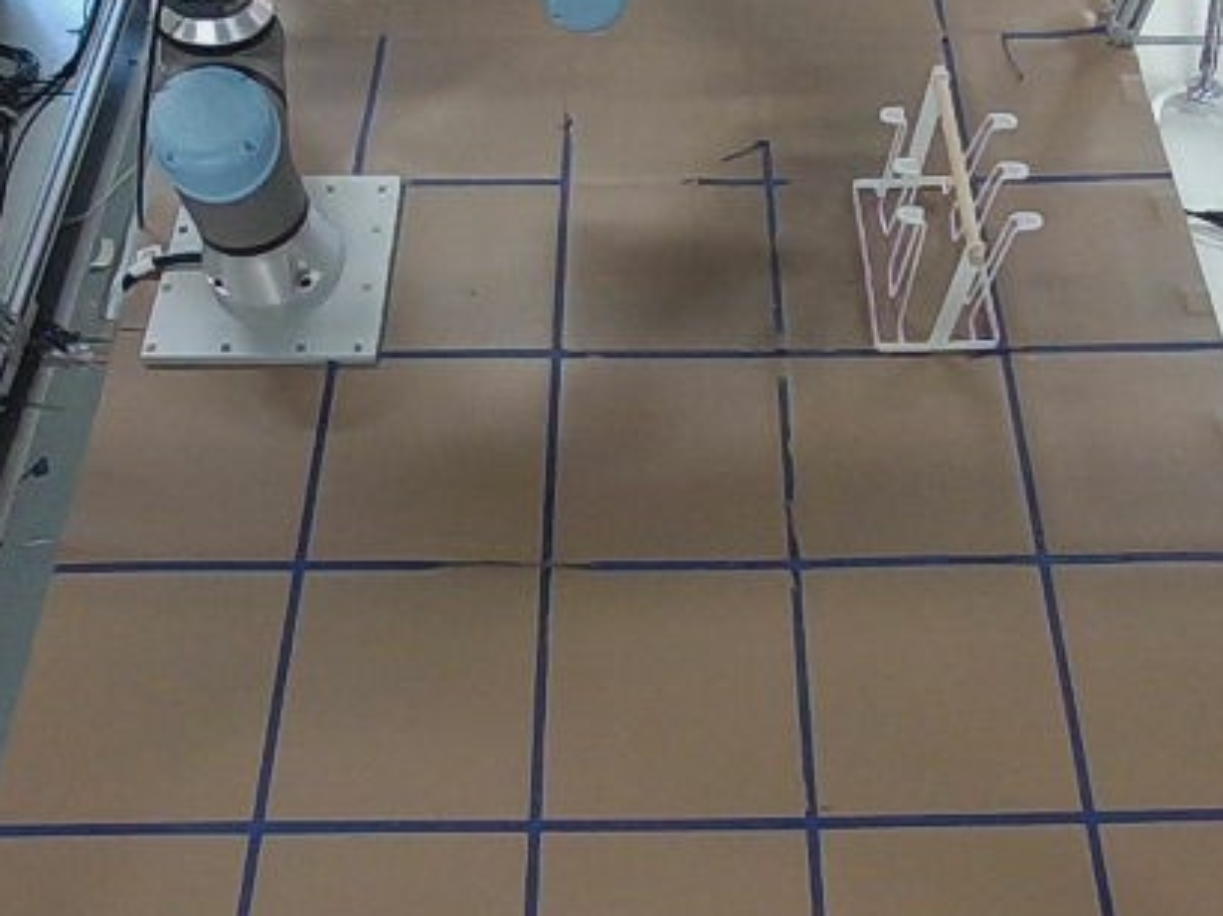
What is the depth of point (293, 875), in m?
0.927
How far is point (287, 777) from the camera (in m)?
0.967
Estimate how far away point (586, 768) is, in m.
0.969
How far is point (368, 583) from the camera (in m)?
1.055
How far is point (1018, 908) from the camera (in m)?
0.910
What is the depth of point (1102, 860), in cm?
92.5
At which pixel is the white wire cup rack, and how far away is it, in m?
(926, 293), 1.202 m
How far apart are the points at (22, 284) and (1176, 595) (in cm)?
199.0
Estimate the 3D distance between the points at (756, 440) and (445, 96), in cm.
60.3
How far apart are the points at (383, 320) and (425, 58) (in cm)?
40.8
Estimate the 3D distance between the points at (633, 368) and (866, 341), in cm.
25.2
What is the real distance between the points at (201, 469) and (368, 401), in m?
0.178
